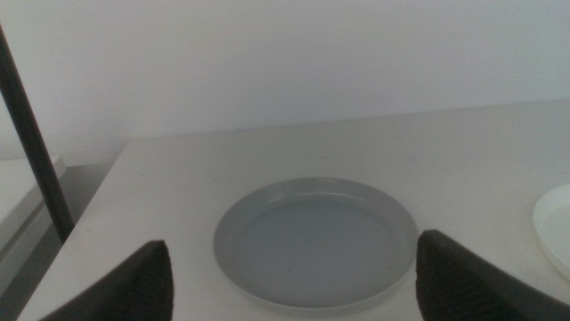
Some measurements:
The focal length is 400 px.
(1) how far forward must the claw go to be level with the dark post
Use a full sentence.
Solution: Projected onto the approach axis, the distance from the fingertips to the dark post comes to 28.0 centimeters.
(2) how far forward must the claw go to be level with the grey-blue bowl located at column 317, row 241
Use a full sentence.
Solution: Projected onto the approach axis, the distance from the fingertips to the grey-blue bowl comes to 22.9 centimeters.
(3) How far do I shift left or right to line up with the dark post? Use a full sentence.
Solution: Seen from the wrist camera, the dark post is offset from the fingertips by 25.0 centimeters to the left.
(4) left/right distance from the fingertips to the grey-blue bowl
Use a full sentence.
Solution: Lining my fingers up with the grey-blue bowl takes a sideways move of 2.7 centimeters to the right.
